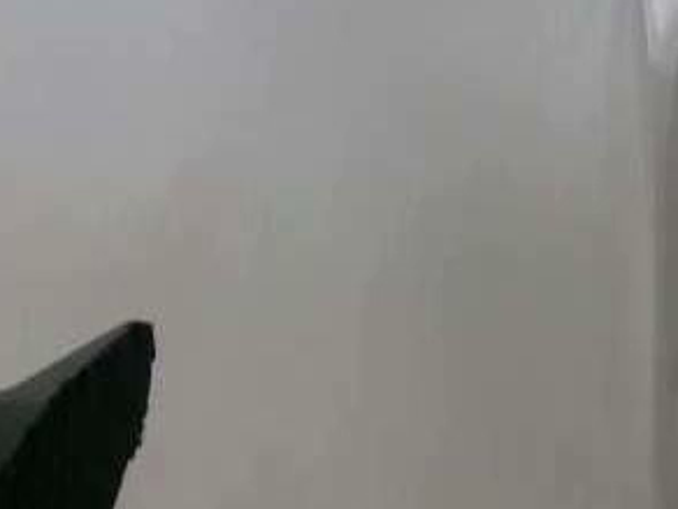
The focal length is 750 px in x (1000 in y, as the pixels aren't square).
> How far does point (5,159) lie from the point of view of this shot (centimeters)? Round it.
54
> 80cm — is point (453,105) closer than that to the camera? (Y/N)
Y.
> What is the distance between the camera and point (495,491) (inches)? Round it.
20
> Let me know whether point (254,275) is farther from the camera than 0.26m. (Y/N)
Y.
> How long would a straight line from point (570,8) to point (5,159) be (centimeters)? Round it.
38
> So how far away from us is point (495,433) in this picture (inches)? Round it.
20
